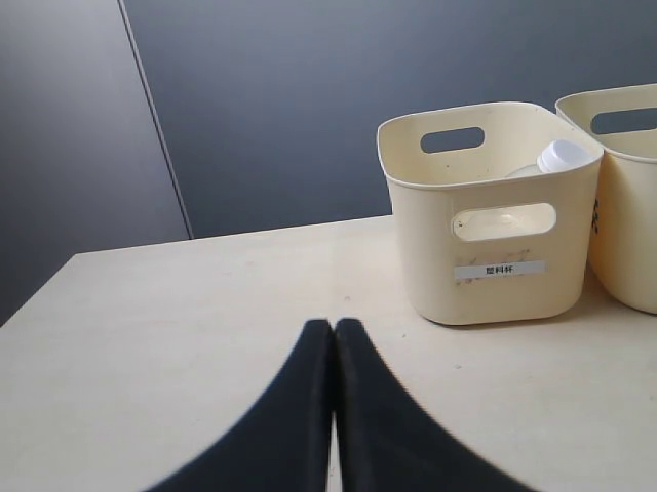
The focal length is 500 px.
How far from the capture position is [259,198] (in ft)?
3.591

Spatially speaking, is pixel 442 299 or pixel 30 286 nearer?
pixel 442 299

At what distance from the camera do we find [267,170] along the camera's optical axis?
42.11 inches

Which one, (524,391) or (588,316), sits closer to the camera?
(524,391)

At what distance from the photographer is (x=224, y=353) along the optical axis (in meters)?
0.494

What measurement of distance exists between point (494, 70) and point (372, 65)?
23.2cm

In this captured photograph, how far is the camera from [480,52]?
0.957m

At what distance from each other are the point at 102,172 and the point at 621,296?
0.978 metres

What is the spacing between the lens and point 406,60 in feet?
3.197

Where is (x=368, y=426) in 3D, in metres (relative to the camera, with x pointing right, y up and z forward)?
(0.006, -0.030, 0.074)

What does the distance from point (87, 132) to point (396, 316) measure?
2.736 feet

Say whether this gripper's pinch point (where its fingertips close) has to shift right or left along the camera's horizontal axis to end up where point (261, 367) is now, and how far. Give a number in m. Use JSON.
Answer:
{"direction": "left", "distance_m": 0.062}

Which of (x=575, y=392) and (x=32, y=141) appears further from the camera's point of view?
(x=32, y=141)

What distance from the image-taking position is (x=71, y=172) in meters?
1.078

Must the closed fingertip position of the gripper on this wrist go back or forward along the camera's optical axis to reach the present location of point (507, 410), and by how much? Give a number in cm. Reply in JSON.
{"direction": "forward", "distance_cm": 26.0}

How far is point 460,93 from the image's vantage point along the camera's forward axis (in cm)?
99.0

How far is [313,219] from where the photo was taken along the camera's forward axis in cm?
111.2

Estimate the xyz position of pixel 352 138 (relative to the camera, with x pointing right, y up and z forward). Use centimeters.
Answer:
(5.3, 17.4, 103.8)

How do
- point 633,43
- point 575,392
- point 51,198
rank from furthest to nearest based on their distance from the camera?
point 51,198 > point 633,43 > point 575,392

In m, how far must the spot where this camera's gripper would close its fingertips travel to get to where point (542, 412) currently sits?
0.316

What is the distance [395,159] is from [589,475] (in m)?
0.384

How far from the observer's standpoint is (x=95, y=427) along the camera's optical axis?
1.396ft

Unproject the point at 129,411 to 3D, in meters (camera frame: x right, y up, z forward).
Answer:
(-0.169, -0.162, 0.438)

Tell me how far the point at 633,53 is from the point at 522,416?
84.3 centimetres

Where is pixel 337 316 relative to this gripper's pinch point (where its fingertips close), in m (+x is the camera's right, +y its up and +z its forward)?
(0.009, -0.065, 0.404)

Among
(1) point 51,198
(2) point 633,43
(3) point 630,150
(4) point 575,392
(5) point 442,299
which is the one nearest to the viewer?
(4) point 575,392

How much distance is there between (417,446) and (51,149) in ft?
3.843
